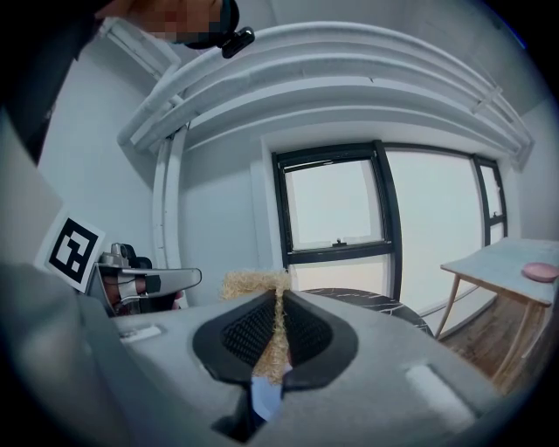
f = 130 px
1. The spot at (x=340, y=230) or the sponge at (x=253, y=283), farther from camera?
A) the spot at (x=340, y=230)
B) the sponge at (x=253, y=283)
A) the spot at (x=340, y=230)
2. The spot at (x=205, y=215) or the spot at (x=315, y=171), farther from camera?
A) the spot at (x=315, y=171)
B) the spot at (x=205, y=215)
A) the spot at (x=315, y=171)
3. The spot at (x=281, y=298) or the spot at (x=207, y=170), farther from camera?
A) the spot at (x=207, y=170)
B) the spot at (x=281, y=298)
A) the spot at (x=207, y=170)
4. I'd like the distance from the camera to the spot at (x=299, y=130).
A) 378 millimetres
B) 809 millimetres
B) 809 millimetres
5. From where this photo was taken, how far away is the spot at (x=201, y=285)?
A) 2859 millimetres
B) 1592 millimetres
C) 887 millimetres
C) 887 millimetres
